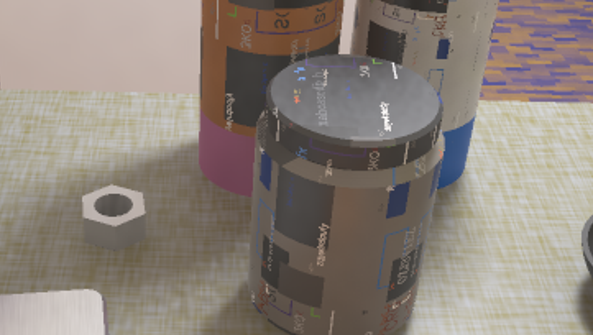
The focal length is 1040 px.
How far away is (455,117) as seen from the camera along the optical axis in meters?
0.578

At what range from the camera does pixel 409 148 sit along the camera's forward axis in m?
0.433

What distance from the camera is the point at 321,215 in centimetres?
44.2

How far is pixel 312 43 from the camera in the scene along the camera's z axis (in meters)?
0.538

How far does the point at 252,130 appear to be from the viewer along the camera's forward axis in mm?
560

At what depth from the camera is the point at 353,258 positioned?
1.488ft
